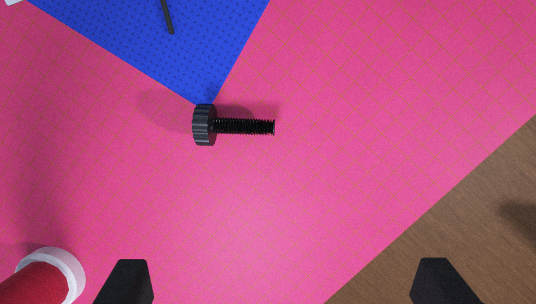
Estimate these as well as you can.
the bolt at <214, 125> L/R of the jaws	Left.
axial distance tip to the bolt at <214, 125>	22 cm.
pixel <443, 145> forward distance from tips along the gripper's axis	23 cm.
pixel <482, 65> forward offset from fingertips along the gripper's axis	24 cm.
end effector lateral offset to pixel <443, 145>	Right by 21 cm.
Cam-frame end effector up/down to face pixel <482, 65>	Up.
